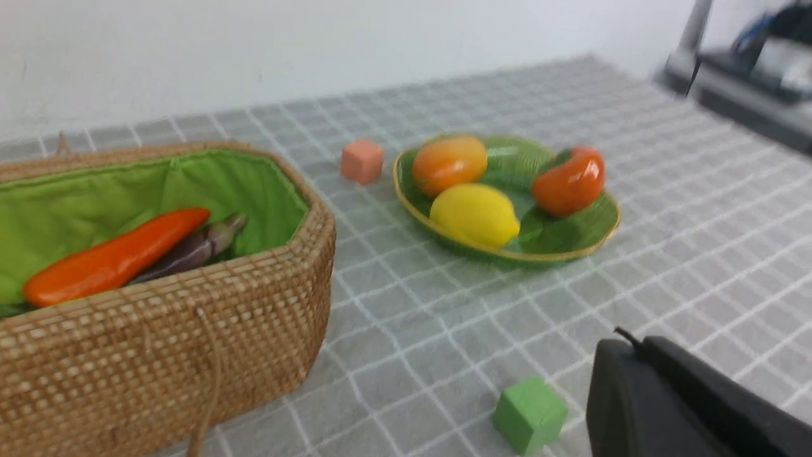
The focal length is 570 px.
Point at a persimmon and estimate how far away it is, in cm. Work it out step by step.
Location: (449, 164)
Opposite edges: (413, 177), (486, 149)
Size in pixels = sqrt((486 - 413)^2 + (177 - 149)^2) = 78 px
True size ≈ 9.2 cm
Distance = focal length * true size / size in pixels = 570 * 9.2 / 78 = 67.2 cm
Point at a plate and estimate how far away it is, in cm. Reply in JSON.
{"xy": [554, 242], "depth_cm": 62.2}
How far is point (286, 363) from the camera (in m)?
0.400
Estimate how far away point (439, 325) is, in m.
0.500
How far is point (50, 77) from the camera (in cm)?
66.3
